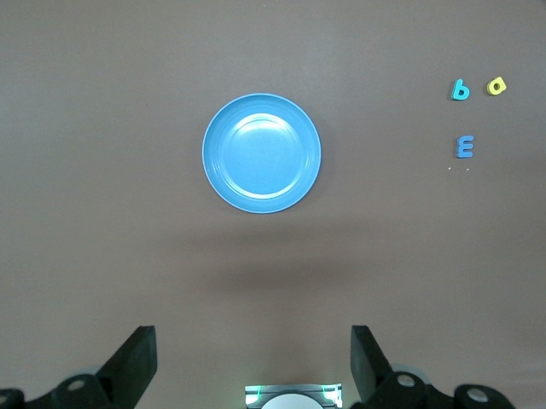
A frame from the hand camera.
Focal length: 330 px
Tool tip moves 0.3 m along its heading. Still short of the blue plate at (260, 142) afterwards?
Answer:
yes
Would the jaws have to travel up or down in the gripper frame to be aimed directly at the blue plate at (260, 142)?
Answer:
up
